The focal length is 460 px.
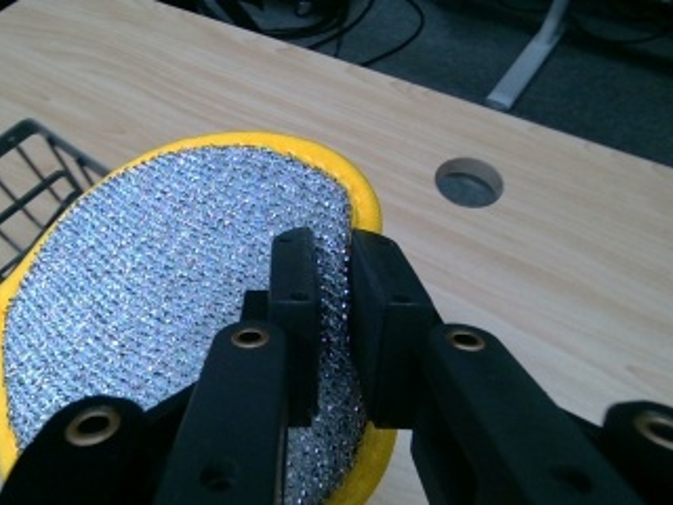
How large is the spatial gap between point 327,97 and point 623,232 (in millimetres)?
248

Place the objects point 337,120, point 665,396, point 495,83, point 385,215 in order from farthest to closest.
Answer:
point 495,83 > point 337,120 > point 385,215 > point 665,396

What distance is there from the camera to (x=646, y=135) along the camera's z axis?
1.187m

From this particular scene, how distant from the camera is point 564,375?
0.276 meters

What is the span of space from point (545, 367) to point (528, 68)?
123.5 centimetres

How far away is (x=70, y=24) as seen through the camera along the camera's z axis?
1.529 ft

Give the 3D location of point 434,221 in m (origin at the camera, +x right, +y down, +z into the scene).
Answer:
(0.068, -0.022, 0.333)

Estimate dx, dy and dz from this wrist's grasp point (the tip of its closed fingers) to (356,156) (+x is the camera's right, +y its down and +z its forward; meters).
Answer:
(0.017, -0.082, 0.252)

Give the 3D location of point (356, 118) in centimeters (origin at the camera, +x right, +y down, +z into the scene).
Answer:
(1.6, -11.3, 38.8)

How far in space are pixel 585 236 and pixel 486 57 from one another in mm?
1212

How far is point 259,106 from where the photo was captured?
39.7 centimetres

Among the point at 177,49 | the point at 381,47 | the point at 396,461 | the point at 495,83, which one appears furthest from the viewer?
the point at 381,47

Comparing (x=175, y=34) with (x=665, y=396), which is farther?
(x=175, y=34)

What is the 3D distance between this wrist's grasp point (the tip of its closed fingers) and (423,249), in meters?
0.216

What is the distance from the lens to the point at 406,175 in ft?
1.165

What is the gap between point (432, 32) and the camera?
1.437 m

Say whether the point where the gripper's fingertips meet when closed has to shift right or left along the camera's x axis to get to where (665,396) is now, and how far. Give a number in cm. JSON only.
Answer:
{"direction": "right", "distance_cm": 18.4}

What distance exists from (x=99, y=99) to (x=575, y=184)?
0.406 m

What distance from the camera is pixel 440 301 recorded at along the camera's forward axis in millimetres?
299

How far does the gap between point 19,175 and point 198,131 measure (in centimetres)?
15.1

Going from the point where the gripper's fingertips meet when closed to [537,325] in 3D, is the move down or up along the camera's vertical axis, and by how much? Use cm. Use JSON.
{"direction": "down", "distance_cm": 3.8}

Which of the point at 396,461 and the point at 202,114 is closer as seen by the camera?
the point at 396,461

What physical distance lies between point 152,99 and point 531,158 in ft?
1.067

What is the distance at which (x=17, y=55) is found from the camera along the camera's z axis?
1.435 ft

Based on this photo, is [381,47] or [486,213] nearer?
[486,213]

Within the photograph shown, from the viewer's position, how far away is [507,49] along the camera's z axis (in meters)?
1.391

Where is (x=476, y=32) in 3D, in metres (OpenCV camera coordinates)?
(0.423, -0.671, 1.434)
